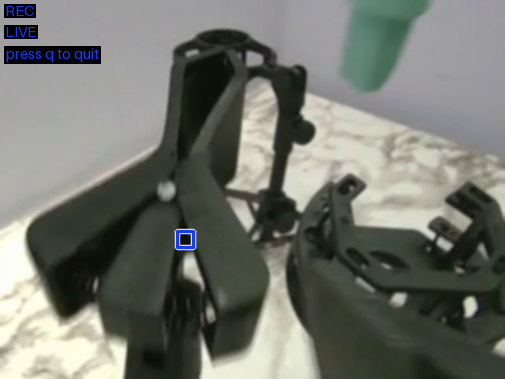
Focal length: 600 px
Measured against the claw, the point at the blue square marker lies right.
